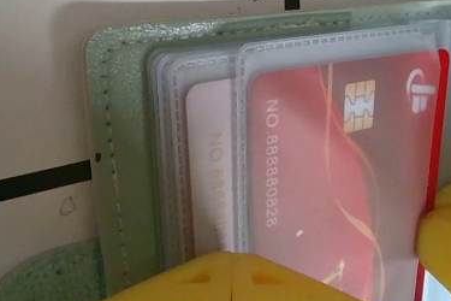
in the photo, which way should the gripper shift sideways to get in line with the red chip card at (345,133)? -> Right
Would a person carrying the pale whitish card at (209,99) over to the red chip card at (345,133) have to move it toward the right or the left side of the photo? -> Right
